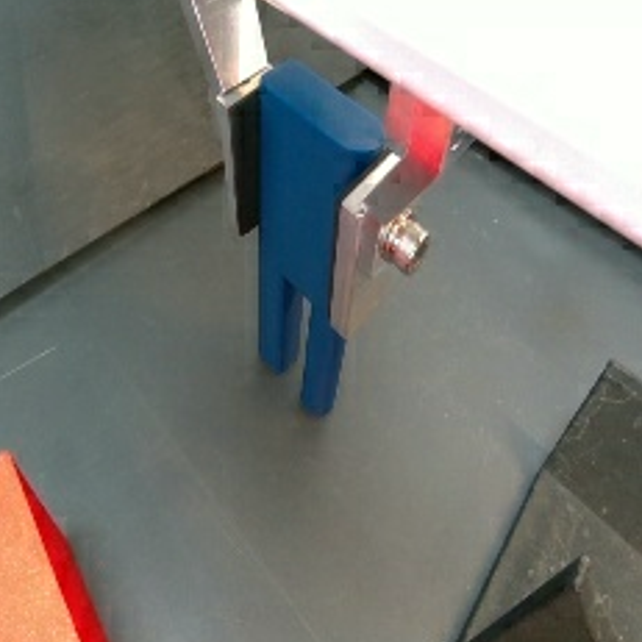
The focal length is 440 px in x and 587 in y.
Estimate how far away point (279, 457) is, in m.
0.178
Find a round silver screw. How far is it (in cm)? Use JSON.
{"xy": [404, 243], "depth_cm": 10.9}
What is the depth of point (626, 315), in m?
0.229
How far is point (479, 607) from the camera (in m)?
0.147
